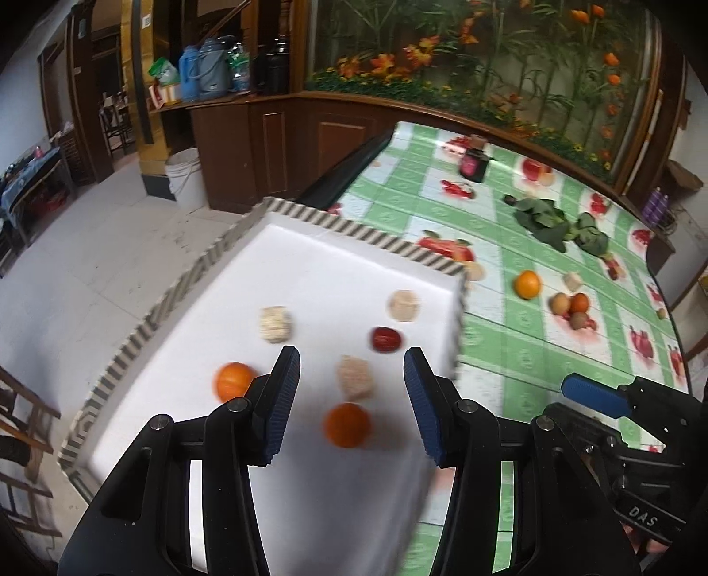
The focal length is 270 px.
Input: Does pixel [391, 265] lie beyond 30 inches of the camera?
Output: no
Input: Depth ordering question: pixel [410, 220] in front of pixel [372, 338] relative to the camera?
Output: no
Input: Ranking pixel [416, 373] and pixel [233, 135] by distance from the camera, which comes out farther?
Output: pixel [233, 135]
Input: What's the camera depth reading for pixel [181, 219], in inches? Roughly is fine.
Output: 60
